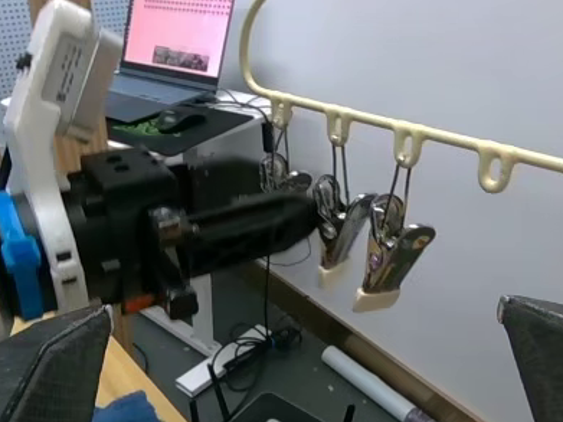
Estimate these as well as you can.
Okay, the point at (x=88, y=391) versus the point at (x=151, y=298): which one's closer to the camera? point at (x=88, y=391)
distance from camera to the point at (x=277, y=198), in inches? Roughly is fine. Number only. 9
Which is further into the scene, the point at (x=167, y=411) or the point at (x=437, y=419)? point at (x=437, y=419)
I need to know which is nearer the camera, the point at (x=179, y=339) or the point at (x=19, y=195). point at (x=19, y=195)
